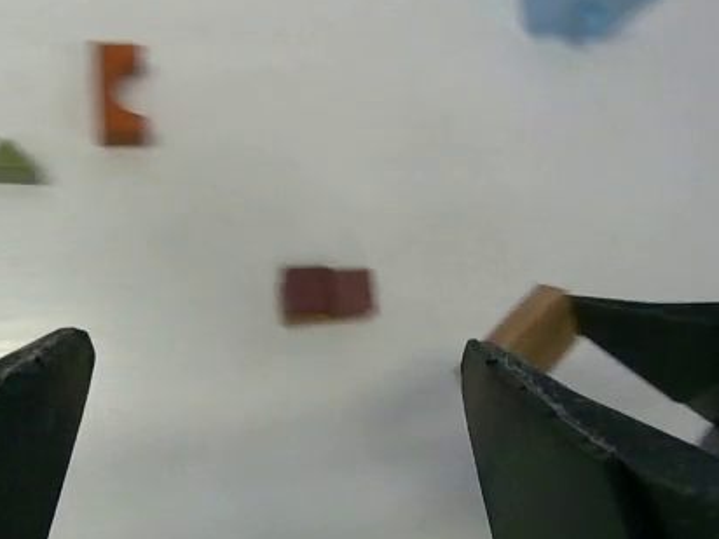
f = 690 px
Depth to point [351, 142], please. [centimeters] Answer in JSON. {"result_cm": 50.8}
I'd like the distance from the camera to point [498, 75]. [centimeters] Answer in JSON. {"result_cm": 57.1}
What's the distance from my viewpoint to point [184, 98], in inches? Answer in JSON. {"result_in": 18.4}
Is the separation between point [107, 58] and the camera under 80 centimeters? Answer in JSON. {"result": true}
